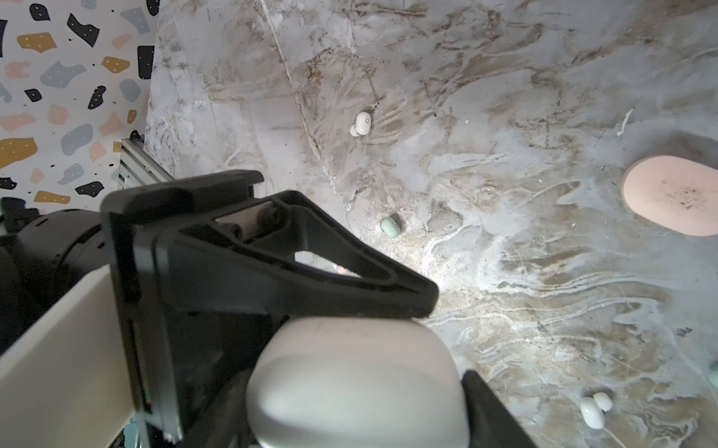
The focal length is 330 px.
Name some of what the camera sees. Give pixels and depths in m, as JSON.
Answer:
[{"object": "white pebble-shaped charging case", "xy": [359, 399], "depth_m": 0.083}, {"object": "mint earbud", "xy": [390, 227], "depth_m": 0.335}, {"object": "white earbud", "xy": [361, 123], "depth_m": 0.338}]

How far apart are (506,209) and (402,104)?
0.13 metres

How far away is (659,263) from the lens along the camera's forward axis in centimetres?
23.8

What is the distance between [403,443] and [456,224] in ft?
0.81

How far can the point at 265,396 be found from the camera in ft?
0.29

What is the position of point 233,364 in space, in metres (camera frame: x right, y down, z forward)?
(-0.049, 0.051, 0.131)

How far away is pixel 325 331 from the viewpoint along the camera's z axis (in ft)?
0.30

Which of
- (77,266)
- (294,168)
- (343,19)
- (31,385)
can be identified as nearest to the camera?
(31,385)

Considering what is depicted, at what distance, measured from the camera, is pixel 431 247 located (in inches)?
12.91

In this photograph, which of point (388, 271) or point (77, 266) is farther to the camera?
point (77, 266)

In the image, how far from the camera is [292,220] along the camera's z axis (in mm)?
130

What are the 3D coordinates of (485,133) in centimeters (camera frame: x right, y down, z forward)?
(11.0, -7.5, 28.2)

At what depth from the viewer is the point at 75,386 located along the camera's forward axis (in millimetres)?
92

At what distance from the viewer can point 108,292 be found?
10.6 centimetres

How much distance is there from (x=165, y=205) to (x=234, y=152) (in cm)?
37.6

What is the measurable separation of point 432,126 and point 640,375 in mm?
246

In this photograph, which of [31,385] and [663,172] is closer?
[31,385]

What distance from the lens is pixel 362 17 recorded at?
0.32 m
